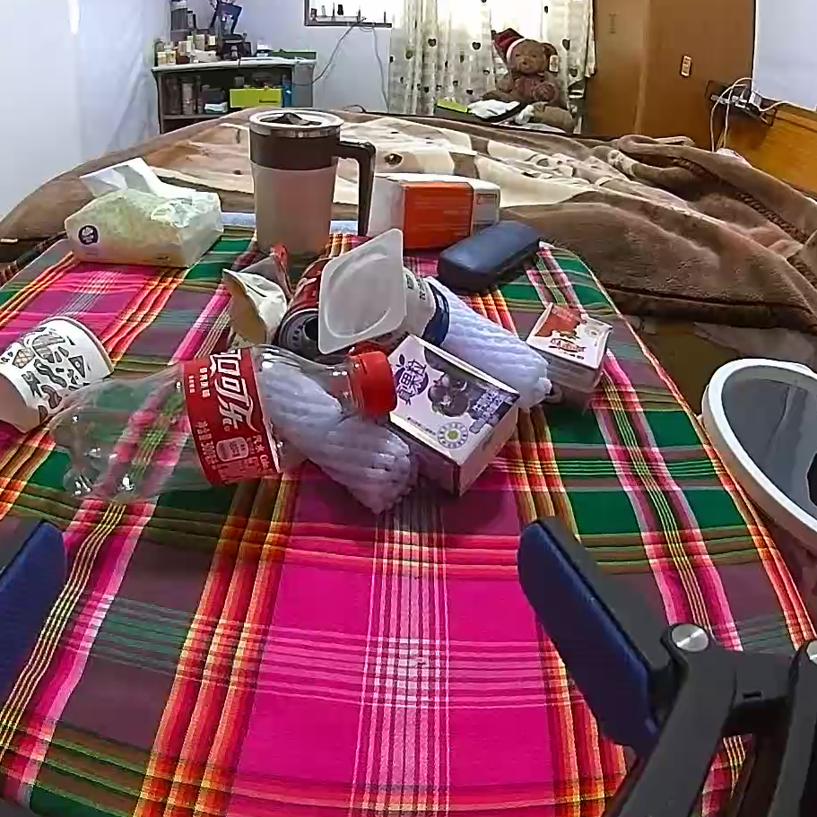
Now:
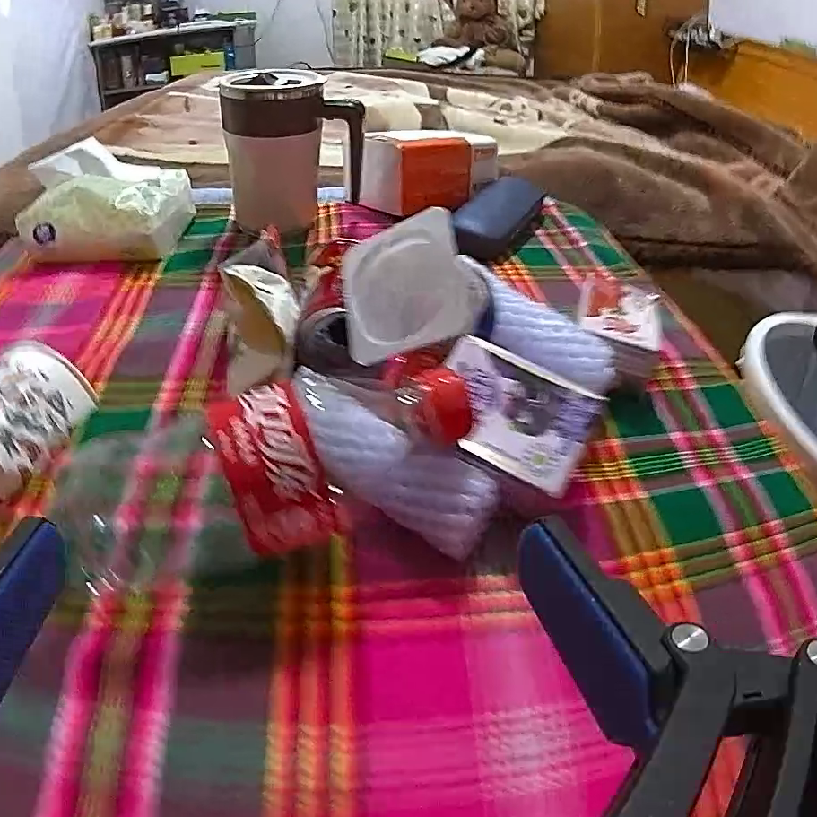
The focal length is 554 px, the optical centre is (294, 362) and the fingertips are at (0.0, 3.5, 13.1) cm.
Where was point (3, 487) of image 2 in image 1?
[24, 422]
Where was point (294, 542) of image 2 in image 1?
[236, 469]
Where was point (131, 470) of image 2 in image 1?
[129, 419]
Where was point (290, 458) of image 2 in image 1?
[236, 397]
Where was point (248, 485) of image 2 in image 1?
[203, 416]
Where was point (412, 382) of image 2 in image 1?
[348, 360]
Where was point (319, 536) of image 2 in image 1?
[256, 466]
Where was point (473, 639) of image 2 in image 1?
[380, 578]
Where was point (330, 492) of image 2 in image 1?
[270, 436]
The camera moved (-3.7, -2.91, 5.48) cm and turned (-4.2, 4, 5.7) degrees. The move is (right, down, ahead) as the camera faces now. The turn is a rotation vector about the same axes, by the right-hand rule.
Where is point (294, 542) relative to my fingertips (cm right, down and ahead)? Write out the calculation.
In image 1: (236, 469)
Lens distortion: small
Corrected for the turn = (236, 469) rotated by (4.2, -4, -5.7) degrees = (206, 435)
Disparity in y = 435 − 542 = -107 px
Pixels from centre = 435 − 362 = 73 px
Depth = (focal length × move down − pixels from centre × move ahead) ÷ disparity = (554 × (-2.91) − 73 × 5.48) ÷ (-107) = (-1612.14 − 400.04) ÷ (-107) = -2012.18 ÷ (-107) = 18.8 cm
Right of the camera ≈ 0.0 cm
Down from the camera ≈ 6.4 cm
Offset = (right, down, depth) − fingertips = (0.0, 6.4, 18.8) − (0.0, 3.5, 13.1) = (0.0, 2.9, 5.7) cm
Would the fingertips close on that exact spot? no
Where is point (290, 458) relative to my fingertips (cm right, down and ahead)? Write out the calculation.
In image 1: (236, 397)
Lens distortion: small
Corrected for the turn = (236, 397) rotated by (4.2, -4, -5.7) degrees = (199, 364)
Disparity in y = 364 − 458 = -94 px
Pixels from centre = 364 − 362 = 2 px
Depth = (focal length × move down − pixels from centre × move ahead) ÷ disparity = (554 × (-2.91) − 2 × 5.48) ÷ (-94) = (-1612.14 − 10.96) ÷ (-94) = -1623.1 ÷ (-94) = 17.3 cm
Right of the camera = (x − centre x) × depth ÷ focal length = (290 − 294) × 17.3 ÷ 554 = -0.1 cm
Down from the camera = (y − centre y) × depth ÷ focal length = (458 − 362) × 17.3 ÷ 554 = 3.0 cm
Offset = (right, down, depth) − fingertips = (-0.1, 3.0, 17.3) − (0.0, 3.5, 13.1) = (-0.1, -0.5, 4.2) cm
Would the fingertips close on that exact spot? no
